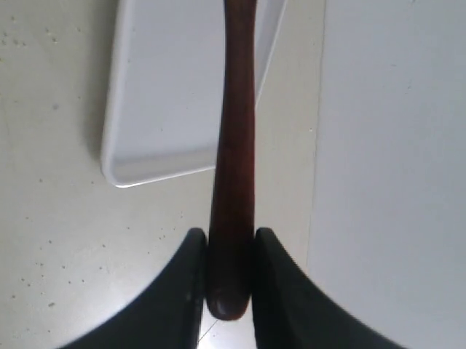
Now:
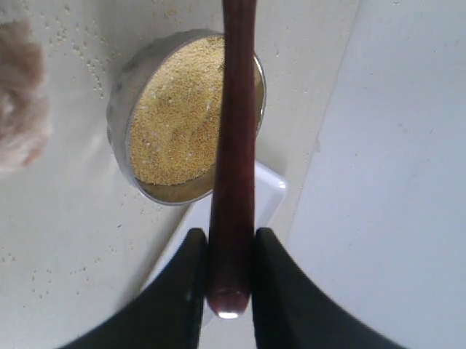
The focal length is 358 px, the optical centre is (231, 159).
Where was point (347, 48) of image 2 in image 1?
out of view
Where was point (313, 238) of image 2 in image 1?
[357, 17]
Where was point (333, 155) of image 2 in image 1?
out of view
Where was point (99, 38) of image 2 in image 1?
out of view
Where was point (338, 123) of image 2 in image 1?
out of view
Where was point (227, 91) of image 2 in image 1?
moved
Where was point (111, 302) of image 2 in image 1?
[66, 130]
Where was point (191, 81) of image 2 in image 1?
out of view
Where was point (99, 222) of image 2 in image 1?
out of view
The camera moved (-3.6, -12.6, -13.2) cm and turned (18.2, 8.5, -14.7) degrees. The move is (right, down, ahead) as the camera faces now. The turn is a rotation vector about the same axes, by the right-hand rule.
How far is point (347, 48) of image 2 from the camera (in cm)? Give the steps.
Same point in image 1: out of view, so can't triangulate
Depth by eye ~ 50.9 cm
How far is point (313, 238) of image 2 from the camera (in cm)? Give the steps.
Same point in image 1: (357, 17)
Lens distortion: small
With the camera's turn undone = (357, 17) rotated by (-18.2, -8.5, 14.7) degrees = (309, 166)
Shift in y = 166 - 238 = -72 px
Pixels from centre = 166 - 159 = 7 px
Depth = (focal length * move down - pixels from centre * move ahead) / shift = (358 * (-12.6) - 7 * (-13.2)) / (-72) = (-4510.8 - (-92.4)) / (-72) = -4418.4 / (-72) = 61.4 cm
